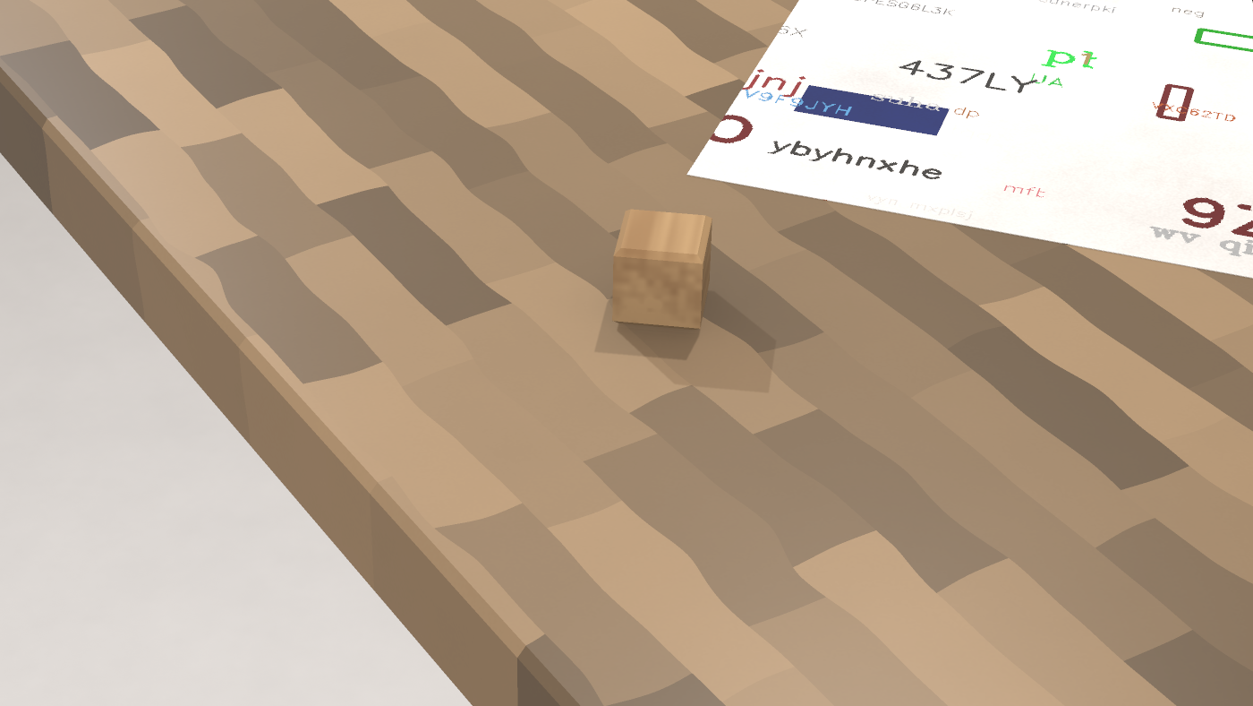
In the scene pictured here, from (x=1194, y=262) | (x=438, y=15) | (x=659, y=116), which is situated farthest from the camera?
(x=438, y=15)

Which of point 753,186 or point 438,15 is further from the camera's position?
point 438,15

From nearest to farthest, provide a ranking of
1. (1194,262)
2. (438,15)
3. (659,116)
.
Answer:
(1194,262), (659,116), (438,15)

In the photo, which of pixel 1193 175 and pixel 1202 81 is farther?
pixel 1202 81

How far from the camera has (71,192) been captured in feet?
1.991

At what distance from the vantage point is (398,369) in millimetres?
521

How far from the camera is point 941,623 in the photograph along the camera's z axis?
45.3 centimetres

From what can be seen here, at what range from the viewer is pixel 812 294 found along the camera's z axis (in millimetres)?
549

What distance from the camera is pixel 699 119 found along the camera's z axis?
2.030 feet

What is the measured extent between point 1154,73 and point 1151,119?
0.027 m

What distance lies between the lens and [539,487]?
1.596ft

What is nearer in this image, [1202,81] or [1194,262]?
[1194,262]

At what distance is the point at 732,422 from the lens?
50.7 cm

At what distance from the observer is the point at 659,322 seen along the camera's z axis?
53.4cm

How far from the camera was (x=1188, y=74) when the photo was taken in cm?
64.4

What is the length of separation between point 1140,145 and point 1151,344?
0.093 m

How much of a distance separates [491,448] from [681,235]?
70 mm

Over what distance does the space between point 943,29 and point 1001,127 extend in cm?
5.8

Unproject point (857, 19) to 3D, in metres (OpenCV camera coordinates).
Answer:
(0.065, -0.094, 0.669)

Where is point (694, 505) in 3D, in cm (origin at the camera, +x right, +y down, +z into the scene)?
(1.4, 3.1, 48.2)

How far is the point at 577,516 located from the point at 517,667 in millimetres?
42

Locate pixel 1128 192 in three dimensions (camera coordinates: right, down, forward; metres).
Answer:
(0.125, -0.040, 0.591)

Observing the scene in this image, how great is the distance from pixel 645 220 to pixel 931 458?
8.8cm
